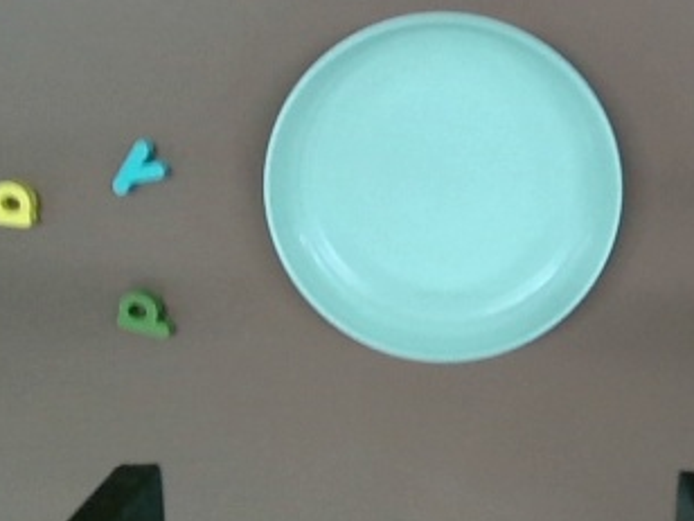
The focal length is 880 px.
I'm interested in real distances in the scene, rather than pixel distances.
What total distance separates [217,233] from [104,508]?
40.2 cm

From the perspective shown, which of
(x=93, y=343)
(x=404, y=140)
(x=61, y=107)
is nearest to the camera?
(x=404, y=140)

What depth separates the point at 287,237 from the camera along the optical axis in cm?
50.7

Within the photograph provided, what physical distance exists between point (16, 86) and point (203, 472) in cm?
26.4

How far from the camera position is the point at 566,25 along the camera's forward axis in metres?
0.46

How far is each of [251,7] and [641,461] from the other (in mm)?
360

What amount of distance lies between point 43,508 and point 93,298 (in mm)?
154

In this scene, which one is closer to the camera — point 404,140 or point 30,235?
point 404,140

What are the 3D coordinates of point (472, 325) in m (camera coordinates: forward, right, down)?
(0.516, 0.074, 0.038)

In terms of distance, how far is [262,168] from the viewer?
52.1 cm

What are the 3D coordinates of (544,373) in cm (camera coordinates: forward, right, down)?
(53.0, 12.1, 6.9)

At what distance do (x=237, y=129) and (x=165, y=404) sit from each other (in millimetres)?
185

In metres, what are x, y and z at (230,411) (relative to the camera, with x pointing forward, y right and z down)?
(0.577, -0.070, 0.093)

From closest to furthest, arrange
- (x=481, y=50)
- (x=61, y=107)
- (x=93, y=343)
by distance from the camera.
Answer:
(x=481, y=50) < (x=61, y=107) < (x=93, y=343)

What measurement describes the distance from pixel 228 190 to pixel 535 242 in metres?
0.18

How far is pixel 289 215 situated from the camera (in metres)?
0.51

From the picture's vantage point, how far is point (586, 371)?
0.52m

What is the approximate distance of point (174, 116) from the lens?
52.0 cm

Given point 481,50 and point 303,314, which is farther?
point 303,314

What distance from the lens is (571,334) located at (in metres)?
0.52

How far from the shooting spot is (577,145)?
47.0cm

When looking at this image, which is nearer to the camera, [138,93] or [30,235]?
[138,93]

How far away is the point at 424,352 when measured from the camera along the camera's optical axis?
1.688 feet
